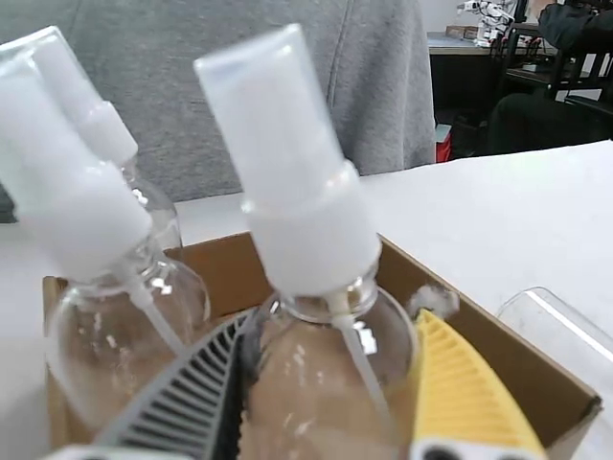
A string stretched from the spot at (337, 349) to the spot at (40, 270) would measure 313 millimetres.
A string stretched from the spot at (551, 415) to the spot at (356, 144) would measure 383 millimetres.
A string stretched from the spot at (488, 300) to the spot at (38, 399) would measure 271 millimetres.
Of the spot at (38, 399) and the spot at (337, 349), the one nearer the lens is the spot at (337, 349).
